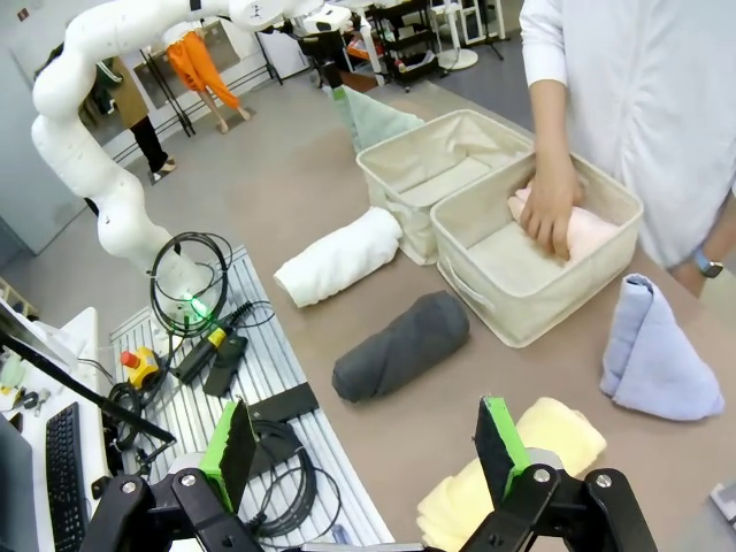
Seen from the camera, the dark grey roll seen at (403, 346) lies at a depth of 566 mm.
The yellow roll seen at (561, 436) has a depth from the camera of 437 mm.
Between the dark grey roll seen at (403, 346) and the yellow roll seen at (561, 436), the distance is 243 mm.
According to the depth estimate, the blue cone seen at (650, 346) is 411 mm from the camera.
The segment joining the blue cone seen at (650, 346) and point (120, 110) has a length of 3594 mm.
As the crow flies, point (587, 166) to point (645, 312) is 309 mm.
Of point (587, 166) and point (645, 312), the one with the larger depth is point (587, 166).
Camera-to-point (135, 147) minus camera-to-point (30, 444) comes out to 2861 mm.
